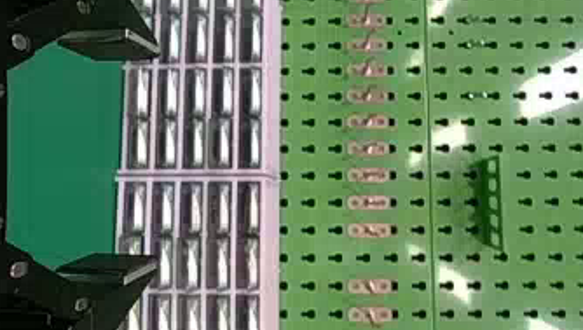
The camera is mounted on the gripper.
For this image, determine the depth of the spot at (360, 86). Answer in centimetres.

70.1 cm.

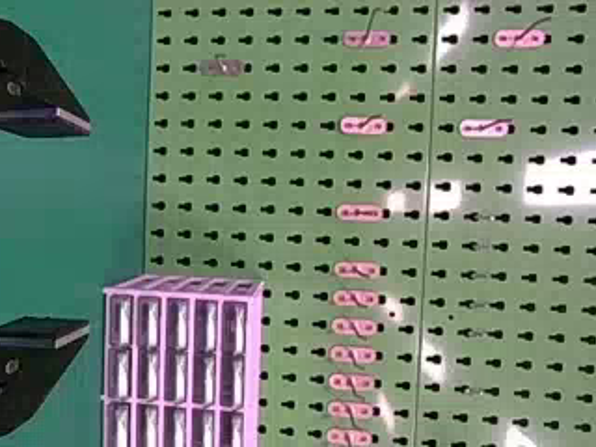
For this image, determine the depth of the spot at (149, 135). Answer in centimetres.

70.7 cm.

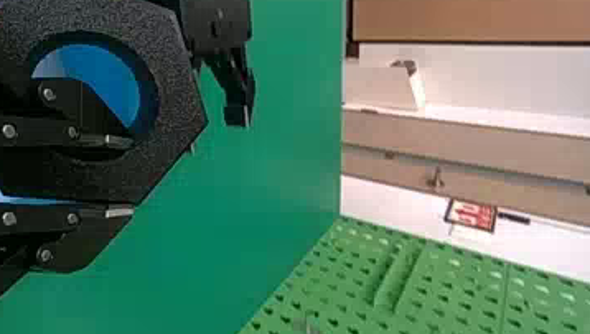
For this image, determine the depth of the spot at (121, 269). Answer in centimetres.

50.1 cm.

